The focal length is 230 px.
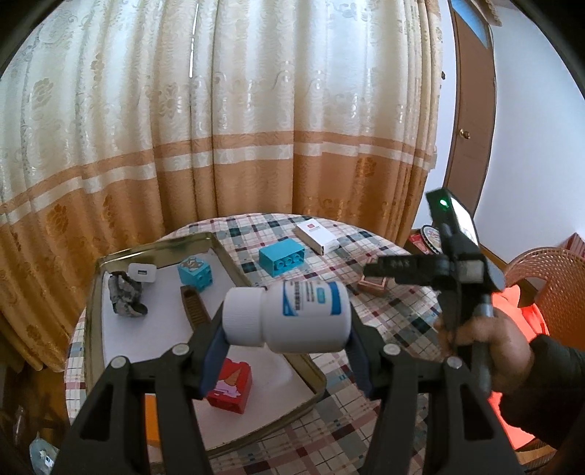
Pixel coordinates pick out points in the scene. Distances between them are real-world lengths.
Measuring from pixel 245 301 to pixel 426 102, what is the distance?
0.877m

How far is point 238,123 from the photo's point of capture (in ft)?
1.391

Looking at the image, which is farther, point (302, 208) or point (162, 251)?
point (302, 208)

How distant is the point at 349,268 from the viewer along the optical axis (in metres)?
0.360

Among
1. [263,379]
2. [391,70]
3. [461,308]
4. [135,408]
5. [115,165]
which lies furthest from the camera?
[391,70]

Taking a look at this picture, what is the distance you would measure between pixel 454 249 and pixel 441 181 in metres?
1.269

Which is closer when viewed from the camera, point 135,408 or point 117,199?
point 135,408

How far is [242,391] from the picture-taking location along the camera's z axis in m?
0.150

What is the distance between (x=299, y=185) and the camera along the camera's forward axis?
1.919 ft

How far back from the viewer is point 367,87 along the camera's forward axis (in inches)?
21.82

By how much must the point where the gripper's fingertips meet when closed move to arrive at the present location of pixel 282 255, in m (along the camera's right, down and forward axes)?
(-0.004, -0.025, 0.201)

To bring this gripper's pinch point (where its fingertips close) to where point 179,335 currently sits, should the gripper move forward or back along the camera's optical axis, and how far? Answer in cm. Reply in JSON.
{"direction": "forward", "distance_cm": 9.0}

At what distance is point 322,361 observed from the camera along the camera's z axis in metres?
0.219

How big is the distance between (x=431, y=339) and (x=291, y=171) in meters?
0.441

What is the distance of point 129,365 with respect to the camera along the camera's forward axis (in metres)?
0.062

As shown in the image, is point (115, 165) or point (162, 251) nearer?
point (162, 251)

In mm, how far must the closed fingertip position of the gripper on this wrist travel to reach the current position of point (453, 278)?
138

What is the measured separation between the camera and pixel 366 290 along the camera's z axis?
312 mm

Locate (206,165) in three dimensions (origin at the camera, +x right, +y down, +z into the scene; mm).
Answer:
(-175, -185, 445)

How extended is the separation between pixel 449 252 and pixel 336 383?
167mm

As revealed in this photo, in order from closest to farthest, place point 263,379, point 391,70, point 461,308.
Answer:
point 461,308 < point 263,379 < point 391,70

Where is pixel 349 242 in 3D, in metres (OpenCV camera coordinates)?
(0.122, -0.015, 0.418)

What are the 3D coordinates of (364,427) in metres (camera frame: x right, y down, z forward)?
(0.073, 0.165, 0.149)

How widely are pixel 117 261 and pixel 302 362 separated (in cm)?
29.4

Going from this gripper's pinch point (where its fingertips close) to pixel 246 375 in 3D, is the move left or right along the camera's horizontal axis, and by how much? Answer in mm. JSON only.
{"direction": "left", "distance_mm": 32}

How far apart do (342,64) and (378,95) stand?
18.4 centimetres

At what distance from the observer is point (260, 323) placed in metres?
0.090
